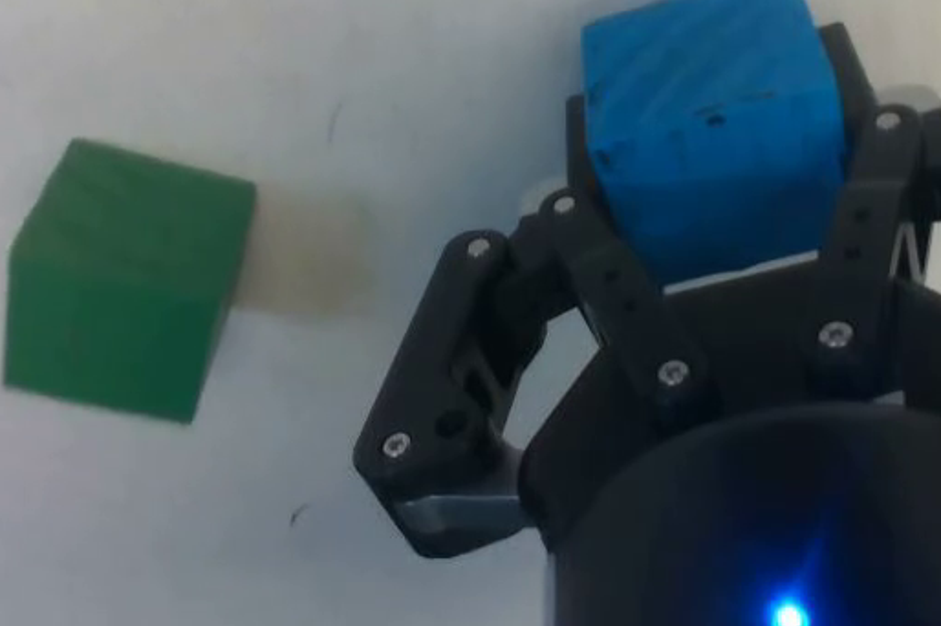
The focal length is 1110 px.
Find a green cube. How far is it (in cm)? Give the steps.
Pixel: (127, 253)
Edge pixels: (88, 403), (151, 157)
Size in the image = √((151 − 88)² + (403 − 157)²) = 254 px
Physical size ≈ 6.8 cm
Distance = focal length × physical size ÷ size in the image = 1110 × 6.8 ÷ 254 = 29.7 cm
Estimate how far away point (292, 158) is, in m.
0.309
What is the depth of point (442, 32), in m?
0.285
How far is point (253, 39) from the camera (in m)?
0.286
